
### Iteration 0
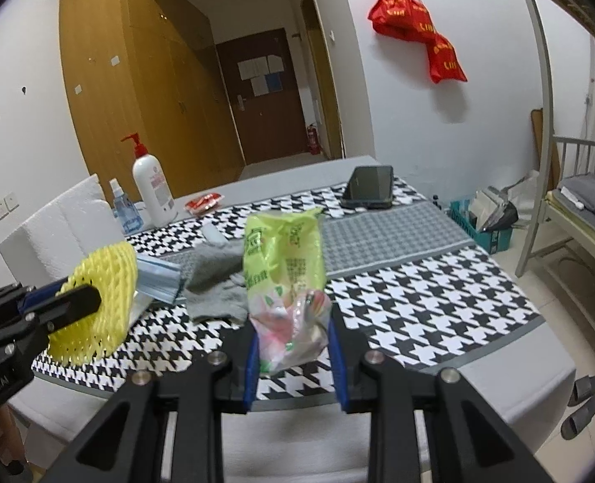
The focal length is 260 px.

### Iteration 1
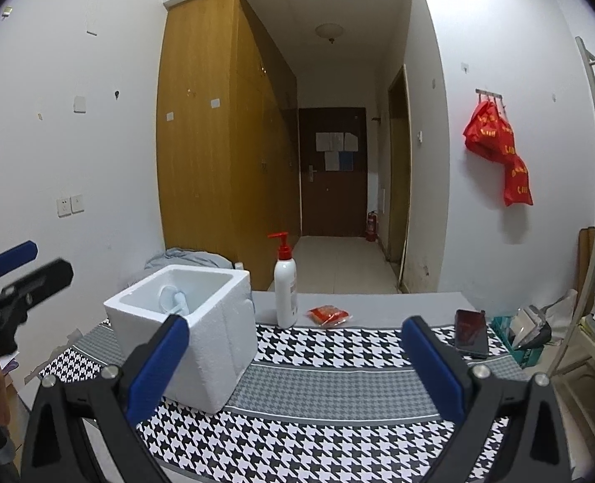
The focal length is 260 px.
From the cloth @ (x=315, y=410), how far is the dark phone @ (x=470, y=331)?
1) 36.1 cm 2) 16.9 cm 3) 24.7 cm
1)
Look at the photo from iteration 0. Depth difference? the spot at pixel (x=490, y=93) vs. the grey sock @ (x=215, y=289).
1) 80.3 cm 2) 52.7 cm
1)
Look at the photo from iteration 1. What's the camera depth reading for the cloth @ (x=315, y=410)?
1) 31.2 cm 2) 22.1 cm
1)
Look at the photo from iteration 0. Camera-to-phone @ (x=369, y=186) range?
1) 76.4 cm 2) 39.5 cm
2)
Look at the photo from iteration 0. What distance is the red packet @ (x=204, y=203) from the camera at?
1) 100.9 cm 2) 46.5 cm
2)
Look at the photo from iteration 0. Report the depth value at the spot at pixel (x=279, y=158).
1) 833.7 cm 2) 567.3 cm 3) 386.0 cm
3)
